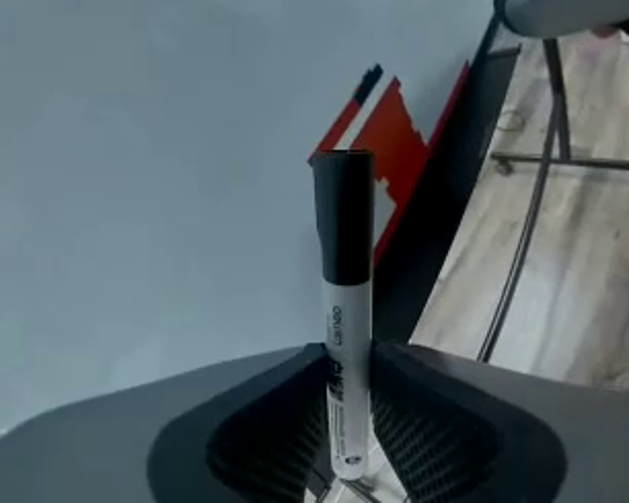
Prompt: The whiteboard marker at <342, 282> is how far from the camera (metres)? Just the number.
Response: 0.10

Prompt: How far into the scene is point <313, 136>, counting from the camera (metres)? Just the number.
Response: 0.17

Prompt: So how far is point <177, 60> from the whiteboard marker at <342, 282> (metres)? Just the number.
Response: 0.12

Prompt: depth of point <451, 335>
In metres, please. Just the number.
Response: 0.98

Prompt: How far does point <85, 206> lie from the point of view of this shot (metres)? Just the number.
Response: 0.11

